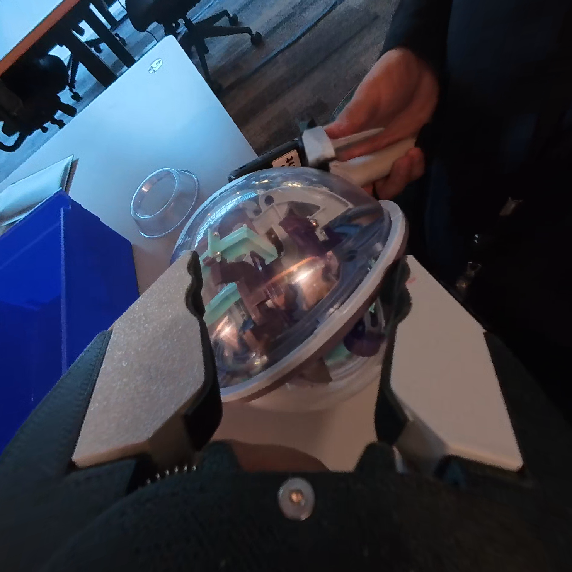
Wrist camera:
[INFO] farther from viewpoint the white table at column 154, row 118 vs the blue bin at column 30, row 311: The white table
[INFO] 3D dist the maze ball at column 291, row 283 to the white table at column 154, row 118: 21 in
[INFO] depth of the maze ball at column 291, row 283: 6 in
